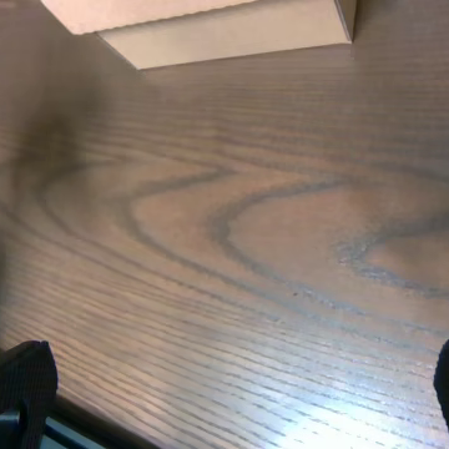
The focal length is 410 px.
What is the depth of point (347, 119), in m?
0.267
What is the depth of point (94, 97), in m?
0.382
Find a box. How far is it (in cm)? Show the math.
Pixel: (161, 33)
Endpoints: (97, 34), (352, 34)
Size in the image = 352 − 97 = 255 px
Real size ≈ 18.9 cm
Distance = focal length × real size / size in the image = 410 × 18.9 / 255 = 30.4 cm
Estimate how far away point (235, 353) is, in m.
0.267
